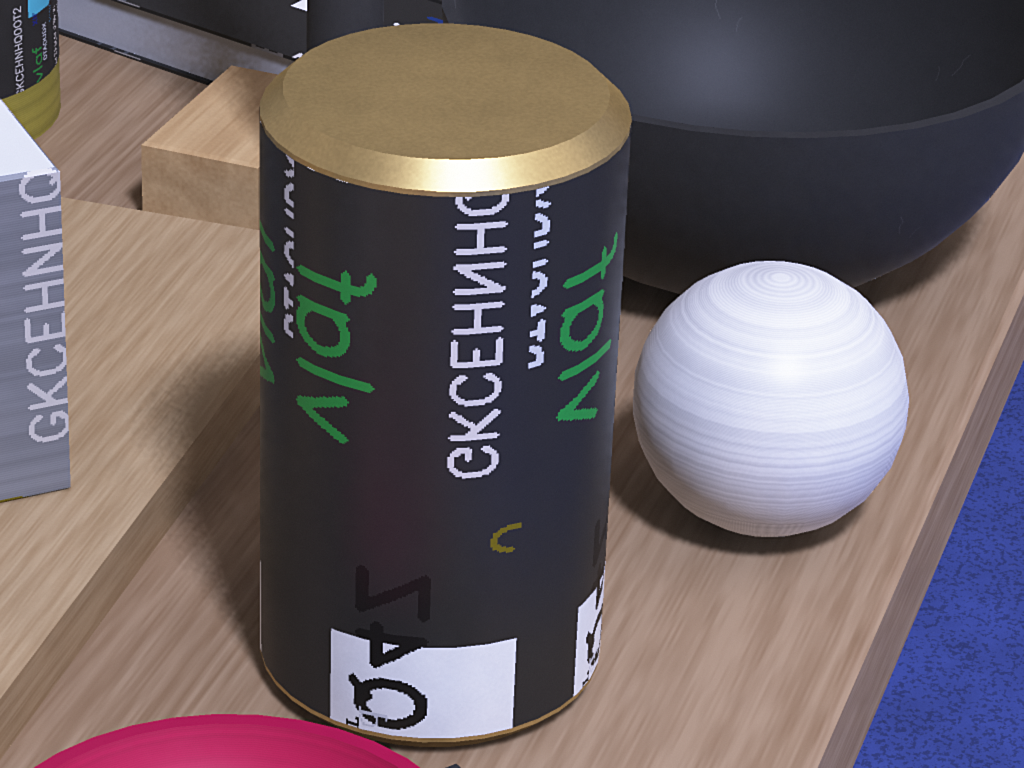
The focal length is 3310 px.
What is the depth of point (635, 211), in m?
0.733
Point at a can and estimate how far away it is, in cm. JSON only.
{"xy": [437, 377], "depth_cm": 57.6}
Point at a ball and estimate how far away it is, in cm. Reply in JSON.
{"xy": [770, 399], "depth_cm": 65.4}
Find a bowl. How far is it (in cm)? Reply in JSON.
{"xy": [795, 84], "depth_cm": 84.2}
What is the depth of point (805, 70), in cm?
84.2
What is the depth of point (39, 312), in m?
0.648
